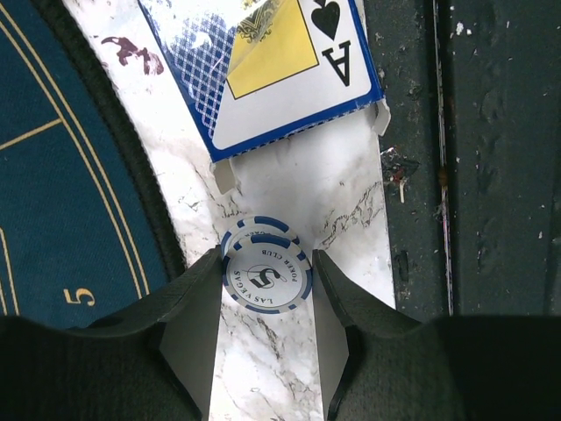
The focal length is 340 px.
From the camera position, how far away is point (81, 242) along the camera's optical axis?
168mm

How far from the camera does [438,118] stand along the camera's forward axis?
0.498ft

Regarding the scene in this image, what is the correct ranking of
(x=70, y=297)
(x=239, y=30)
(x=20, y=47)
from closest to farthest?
(x=239, y=30)
(x=20, y=47)
(x=70, y=297)

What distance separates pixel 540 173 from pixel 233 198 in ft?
0.431

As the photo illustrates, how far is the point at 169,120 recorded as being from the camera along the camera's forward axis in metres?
0.145

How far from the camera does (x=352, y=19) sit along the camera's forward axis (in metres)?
0.107

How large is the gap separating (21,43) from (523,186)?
213mm

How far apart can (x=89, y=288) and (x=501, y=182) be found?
0.205 metres

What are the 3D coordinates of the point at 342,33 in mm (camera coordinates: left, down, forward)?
(-19, -58, 109)

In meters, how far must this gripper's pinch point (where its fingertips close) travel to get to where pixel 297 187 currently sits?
0.034

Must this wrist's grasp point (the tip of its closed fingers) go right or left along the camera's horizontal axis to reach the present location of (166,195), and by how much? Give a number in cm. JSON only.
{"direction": "left", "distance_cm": 4.8}

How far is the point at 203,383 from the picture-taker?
0.318ft

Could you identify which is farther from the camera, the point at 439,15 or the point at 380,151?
the point at 380,151

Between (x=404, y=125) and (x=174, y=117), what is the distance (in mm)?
101

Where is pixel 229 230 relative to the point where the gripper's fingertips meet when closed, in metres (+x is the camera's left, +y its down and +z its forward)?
(0.019, -0.012, 0.012)

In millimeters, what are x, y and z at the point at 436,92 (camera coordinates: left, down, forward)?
(-66, -53, 147)

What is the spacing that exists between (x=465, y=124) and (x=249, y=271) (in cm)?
10.7

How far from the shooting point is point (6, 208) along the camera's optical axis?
0.163 m

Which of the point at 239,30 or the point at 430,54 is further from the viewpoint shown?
the point at 430,54

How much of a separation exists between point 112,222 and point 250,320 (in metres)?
0.086

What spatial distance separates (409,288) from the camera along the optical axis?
0.613 ft

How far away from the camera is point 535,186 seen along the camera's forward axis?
0.144m

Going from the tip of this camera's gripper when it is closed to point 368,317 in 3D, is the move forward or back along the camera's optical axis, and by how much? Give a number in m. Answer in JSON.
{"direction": "back", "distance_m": 0.072}

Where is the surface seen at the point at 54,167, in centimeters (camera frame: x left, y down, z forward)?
(10.3, -2.1, 15.3)

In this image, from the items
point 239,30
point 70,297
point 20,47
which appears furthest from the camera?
point 70,297

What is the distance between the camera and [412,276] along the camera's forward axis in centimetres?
18.4

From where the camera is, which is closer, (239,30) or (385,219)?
(239,30)
